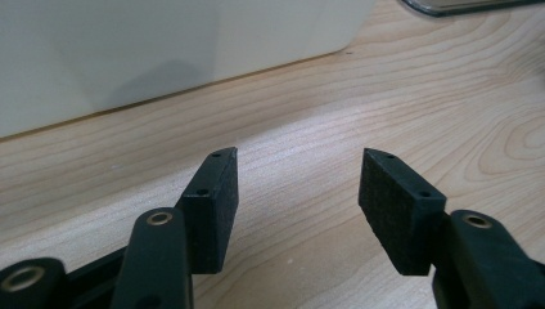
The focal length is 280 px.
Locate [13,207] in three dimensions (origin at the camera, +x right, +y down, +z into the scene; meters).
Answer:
(-0.100, 0.020, 0.107)

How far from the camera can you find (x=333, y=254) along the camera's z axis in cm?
12.5

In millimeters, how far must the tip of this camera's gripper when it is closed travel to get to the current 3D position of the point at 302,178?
27

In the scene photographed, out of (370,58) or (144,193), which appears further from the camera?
(370,58)

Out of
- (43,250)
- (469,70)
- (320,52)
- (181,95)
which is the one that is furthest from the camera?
(469,70)

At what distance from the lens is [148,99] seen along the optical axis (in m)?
0.142

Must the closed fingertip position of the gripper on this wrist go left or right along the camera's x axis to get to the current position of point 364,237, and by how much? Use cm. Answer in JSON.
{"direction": "right", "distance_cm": 3.4}

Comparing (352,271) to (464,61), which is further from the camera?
(464,61)

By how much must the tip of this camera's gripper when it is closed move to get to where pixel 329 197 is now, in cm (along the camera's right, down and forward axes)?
(1.9, 1.4, 2.5)

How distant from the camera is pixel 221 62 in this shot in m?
0.138

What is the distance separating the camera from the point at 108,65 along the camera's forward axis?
107 millimetres

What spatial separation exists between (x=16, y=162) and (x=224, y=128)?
0.088m

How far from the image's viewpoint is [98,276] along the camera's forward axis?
61 mm

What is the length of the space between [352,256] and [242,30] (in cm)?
11.4

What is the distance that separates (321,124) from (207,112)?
6.4 cm

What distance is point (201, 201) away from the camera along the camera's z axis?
0.071 meters

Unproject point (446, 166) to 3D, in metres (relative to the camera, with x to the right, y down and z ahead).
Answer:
(0.103, 0.007, 0.165)

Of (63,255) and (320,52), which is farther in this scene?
(320,52)

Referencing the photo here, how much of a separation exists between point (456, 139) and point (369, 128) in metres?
0.062

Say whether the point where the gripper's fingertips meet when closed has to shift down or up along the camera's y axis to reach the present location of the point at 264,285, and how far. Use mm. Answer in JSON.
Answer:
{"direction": "down", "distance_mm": 46}

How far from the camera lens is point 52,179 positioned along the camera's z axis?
11.4 centimetres

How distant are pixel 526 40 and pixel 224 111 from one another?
0.297 m

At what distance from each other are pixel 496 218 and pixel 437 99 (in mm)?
83

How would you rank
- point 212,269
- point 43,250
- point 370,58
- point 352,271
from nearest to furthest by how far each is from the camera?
1. point 212,269
2. point 43,250
3. point 352,271
4. point 370,58

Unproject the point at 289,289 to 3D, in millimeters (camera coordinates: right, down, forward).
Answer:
(7, 55, 114)

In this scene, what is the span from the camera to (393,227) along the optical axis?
7.7 cm

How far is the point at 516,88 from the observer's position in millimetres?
219
